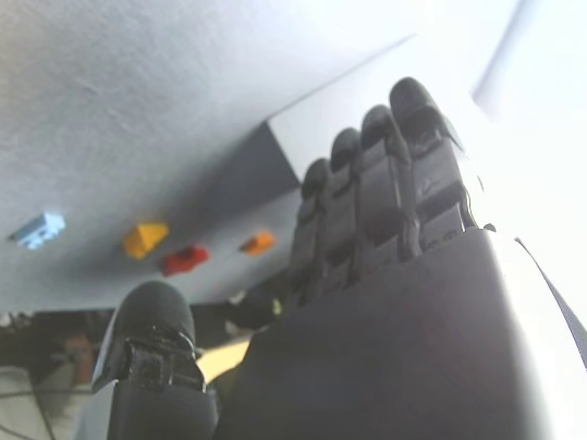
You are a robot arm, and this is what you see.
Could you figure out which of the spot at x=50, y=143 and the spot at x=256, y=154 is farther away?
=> The spot at x=256, y=154.
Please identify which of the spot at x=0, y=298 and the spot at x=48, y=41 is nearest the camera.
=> The spot at x=48, y=41.
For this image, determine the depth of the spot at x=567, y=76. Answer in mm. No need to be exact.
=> 329mm.
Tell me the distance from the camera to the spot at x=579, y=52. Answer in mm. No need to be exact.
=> 304mm.
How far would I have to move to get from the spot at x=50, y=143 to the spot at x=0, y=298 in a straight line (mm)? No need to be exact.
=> 237mm.
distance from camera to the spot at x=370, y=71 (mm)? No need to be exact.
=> 283mm.
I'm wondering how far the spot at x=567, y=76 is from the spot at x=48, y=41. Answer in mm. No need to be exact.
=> 412mm.
